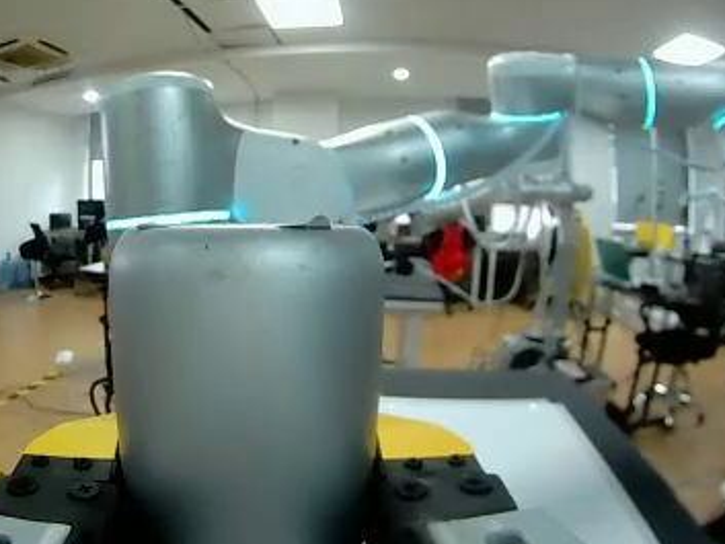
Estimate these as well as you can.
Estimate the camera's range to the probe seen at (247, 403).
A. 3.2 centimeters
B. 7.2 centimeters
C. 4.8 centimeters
B
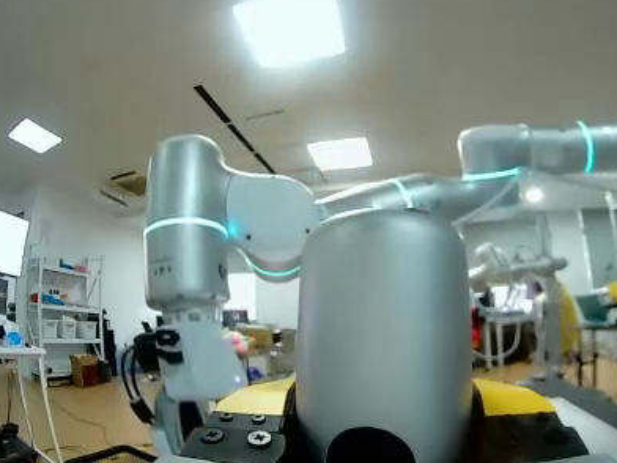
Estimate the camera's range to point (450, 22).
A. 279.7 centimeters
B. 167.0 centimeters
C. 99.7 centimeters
B
